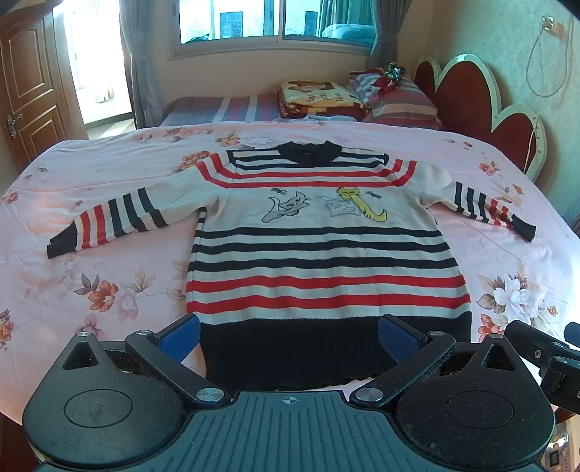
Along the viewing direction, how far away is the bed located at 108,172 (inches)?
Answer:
Roughly 22.3 inches.
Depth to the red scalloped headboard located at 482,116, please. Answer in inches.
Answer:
Roughly 44.8 inches.
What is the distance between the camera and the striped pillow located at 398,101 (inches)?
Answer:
Roughly 51.8 inches.
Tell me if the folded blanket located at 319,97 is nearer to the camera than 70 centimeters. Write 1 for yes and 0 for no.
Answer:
0
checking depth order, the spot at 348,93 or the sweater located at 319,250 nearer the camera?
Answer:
The sweater located at 319,250.
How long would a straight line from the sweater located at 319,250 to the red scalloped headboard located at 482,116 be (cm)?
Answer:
Roughly 151.3 centimeters.
